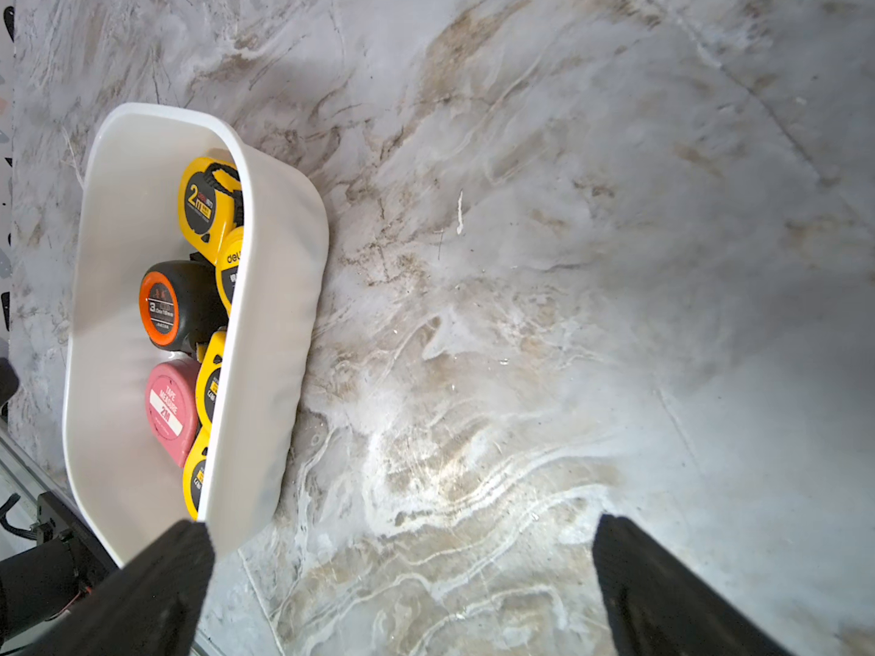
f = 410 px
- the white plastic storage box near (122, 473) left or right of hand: Left.
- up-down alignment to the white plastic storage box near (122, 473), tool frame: 5 in down.
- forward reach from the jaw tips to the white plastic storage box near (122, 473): 6 in.
